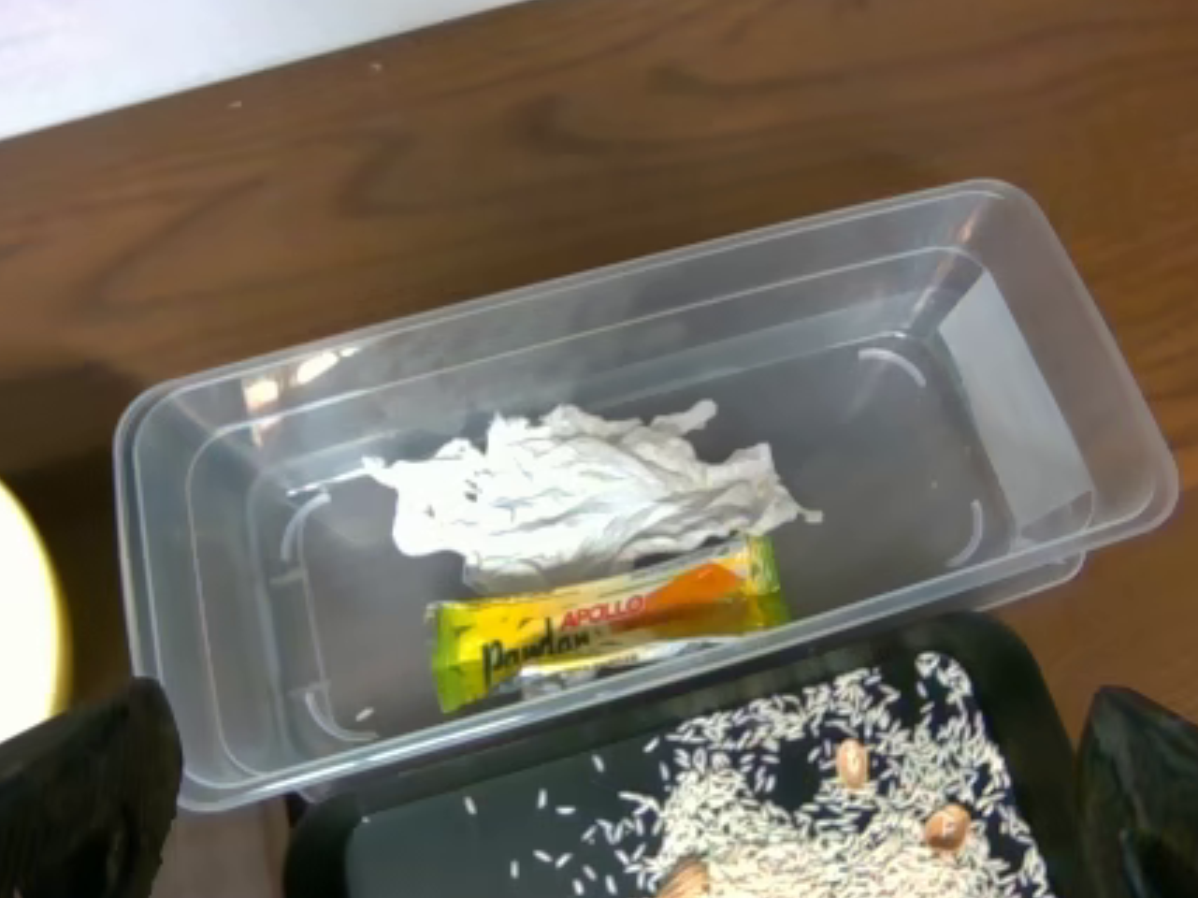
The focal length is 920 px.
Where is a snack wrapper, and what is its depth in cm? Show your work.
Location: (531, 641)
Opposite edges: (433, 660), (778, 583)
Apparent span = √((778 - 433)² + (660 - 583)²) = 353 px
True span ≈ 13.5 cm
Distance from the camera = focal length × true span / apparent span = 920 × 13.5 / 353 = 35.2 cm
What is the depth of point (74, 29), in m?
0.413
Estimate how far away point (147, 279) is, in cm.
42.4
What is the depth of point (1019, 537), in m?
0.371
